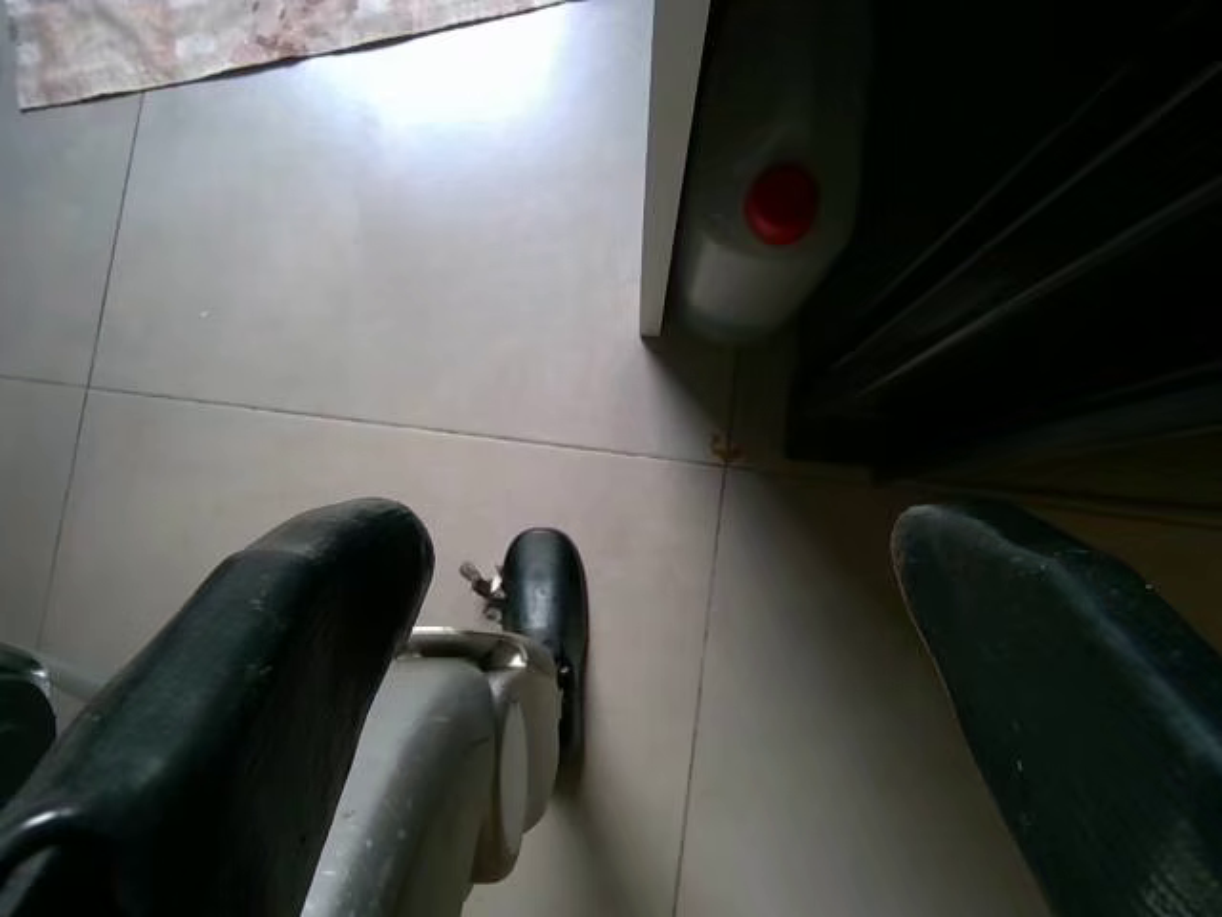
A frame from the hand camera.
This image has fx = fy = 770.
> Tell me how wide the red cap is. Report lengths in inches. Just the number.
1.7
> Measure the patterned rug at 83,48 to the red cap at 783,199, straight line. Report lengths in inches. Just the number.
28.9
